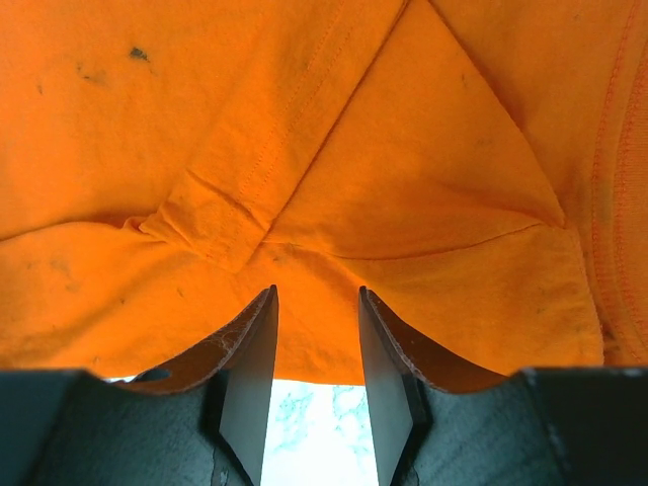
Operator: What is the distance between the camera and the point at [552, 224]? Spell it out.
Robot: fifteen centimetres
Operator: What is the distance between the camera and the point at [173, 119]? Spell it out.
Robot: twenty centimetres
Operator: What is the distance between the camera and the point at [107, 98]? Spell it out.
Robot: twenty-one centimetres
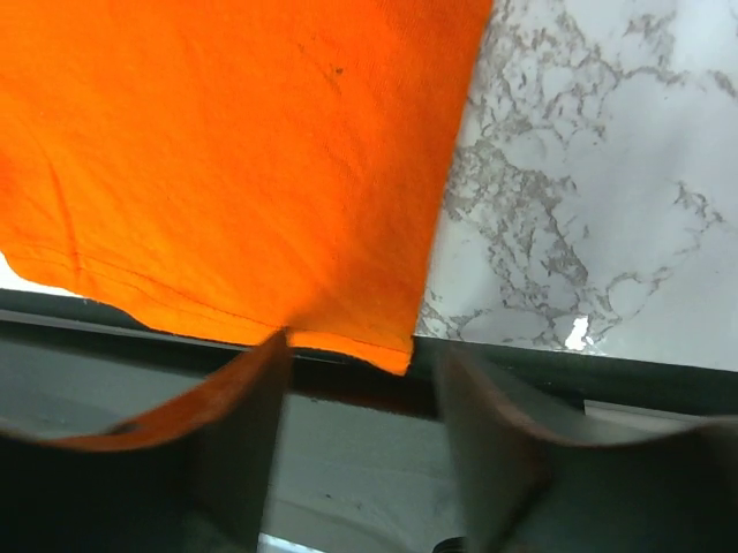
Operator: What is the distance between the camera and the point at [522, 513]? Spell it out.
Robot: seven centimetres
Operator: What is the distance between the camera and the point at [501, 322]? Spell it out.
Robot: twelve centimetres
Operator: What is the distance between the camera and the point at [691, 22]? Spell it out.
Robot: eight centimetres
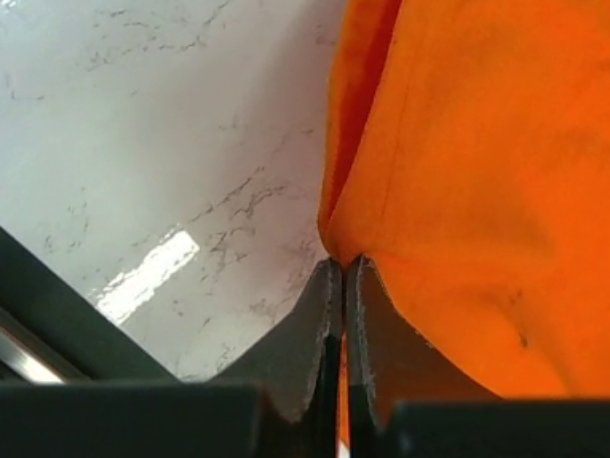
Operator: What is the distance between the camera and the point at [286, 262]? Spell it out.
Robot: thirty centimetres
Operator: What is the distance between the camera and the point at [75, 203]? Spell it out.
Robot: twenty-six centimetres
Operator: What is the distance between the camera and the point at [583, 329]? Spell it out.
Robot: thirty-eight centimetres
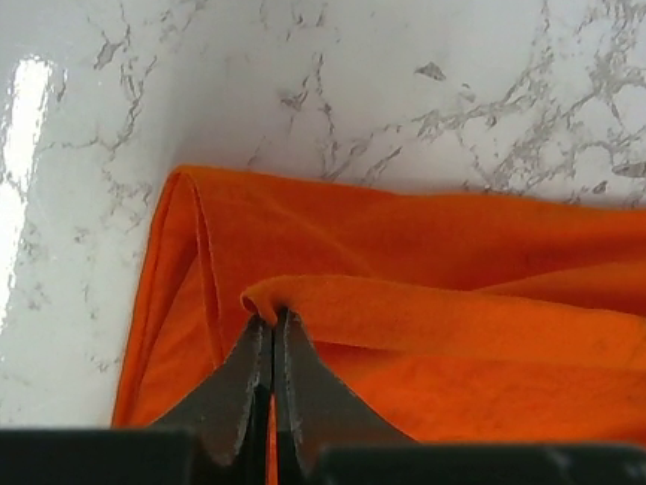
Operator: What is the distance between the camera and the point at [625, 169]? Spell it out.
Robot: thirty centimetres
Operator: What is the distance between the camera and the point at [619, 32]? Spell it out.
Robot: twenty-eight centimetres
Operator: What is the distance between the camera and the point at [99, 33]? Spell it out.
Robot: twenty-one centimetres
